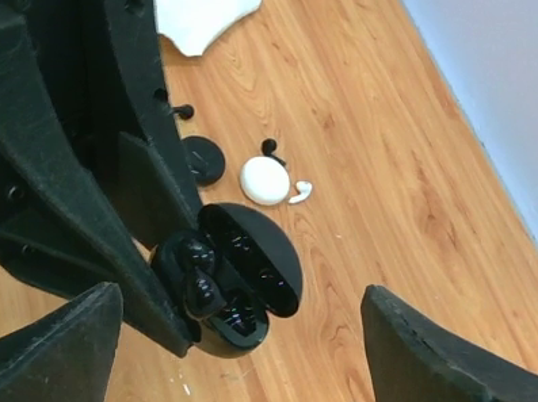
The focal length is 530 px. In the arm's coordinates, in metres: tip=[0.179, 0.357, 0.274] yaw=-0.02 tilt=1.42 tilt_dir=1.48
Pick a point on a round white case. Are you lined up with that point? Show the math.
Round white case: pixel (266, 182)
Going straight down, the gripper lands at: (206, 328)
Offset right in the picture ≈ 0.122 m
Offset up in the picture ≈ 0.231 m
Picture right, in the arm's axes = (cos(yaw), sin(yaw)) = (cos(-0.02), sin(-0.02)) = (1.000, -0.020)
Picture up, in the arm's axes = (-sin(yaw), cos(yaw)) = (0.020, 1.000)
Move = offset right × picture right + offset up × picture up = 0.122 × (1.000, -0.020) + 0.231 × (0.020, 1.000) = (0.127, 0.229) m
Target = tip + move = (0.179, 0.357) + (0.127, 0.229) = (0.306, 0.586) m
Length of the move = √(0.127² + 0.229²) = 0.262 m
Lined up (within 0.02 m)? 0.262 ≥ 0.02, so no
